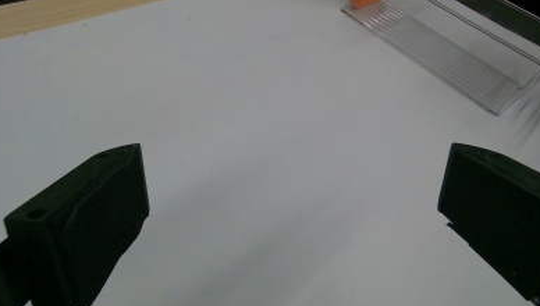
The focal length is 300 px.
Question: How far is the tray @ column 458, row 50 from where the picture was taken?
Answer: 0.423m

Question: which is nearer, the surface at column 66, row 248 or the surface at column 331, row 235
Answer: The surface at column 66, row 248

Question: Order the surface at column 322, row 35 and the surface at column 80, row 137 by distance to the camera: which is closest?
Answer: The surface at column 80, row 137

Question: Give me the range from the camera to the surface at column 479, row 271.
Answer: 0.241m

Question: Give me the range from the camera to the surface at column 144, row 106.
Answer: 0.286m

